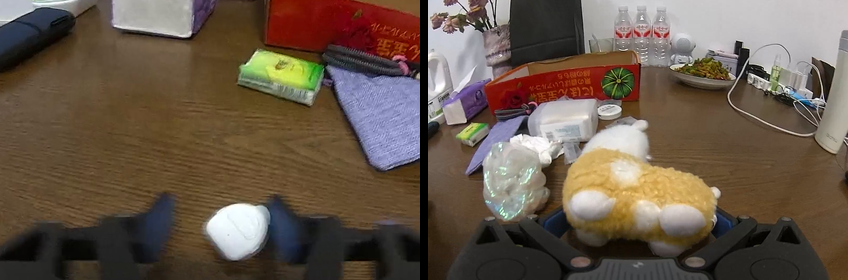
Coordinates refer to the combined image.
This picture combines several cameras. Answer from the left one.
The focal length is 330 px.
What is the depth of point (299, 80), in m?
0.261
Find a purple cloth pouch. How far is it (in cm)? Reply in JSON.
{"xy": [400, 116], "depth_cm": 22.9}
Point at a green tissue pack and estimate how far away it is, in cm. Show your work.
Position in the image: (281, 77)
Edge pixels: (241, 64), (320, 87)
Size in the image = √((320 - 241)² + (87 - 64)²) = 82 px
Actual size ≈ 6.9 cm
Distance = focal length × actual size / size in the image = 330 × 6.9 / 82 = 27.8 cm
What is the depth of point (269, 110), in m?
0.259
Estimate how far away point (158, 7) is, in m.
0.349
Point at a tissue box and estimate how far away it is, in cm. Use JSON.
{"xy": [165, 2], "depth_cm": 34.4}
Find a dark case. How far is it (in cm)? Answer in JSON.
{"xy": [21, 39], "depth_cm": 29.5}
